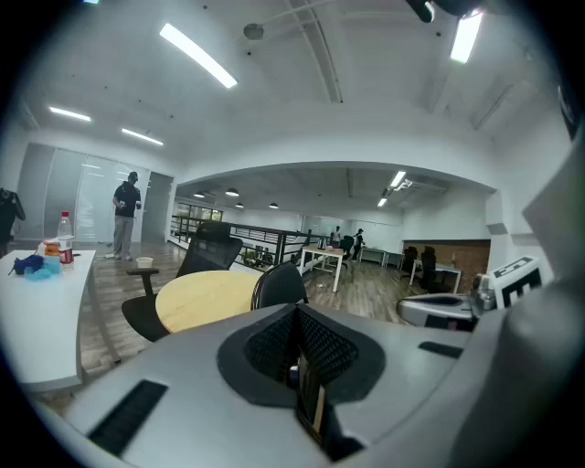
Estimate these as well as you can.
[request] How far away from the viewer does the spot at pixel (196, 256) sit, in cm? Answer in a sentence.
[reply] The camera is separated from the spot at pixel (196, 256) by 105.0 centimeters.
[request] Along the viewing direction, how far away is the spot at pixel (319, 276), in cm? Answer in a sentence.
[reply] The spot at pixel (319, 276) lies at roughly 350.3 centimeters from the camera.
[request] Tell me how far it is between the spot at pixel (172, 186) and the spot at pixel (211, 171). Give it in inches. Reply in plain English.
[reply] Straight-line distance, the spot at pixel (172, 186) to the spot at pixel (211, 171): 105.2 inches.
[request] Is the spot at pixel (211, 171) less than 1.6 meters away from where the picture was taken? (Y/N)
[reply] N.
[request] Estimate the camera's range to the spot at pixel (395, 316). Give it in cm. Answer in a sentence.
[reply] From the viewpoint of this photo, the spot at pixel (395, 316) is 169.2 centimeters away.
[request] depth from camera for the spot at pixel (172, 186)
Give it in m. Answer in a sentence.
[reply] From where the picture was taken, the spot at pixel (172, 186) is about 4.243 meters away.
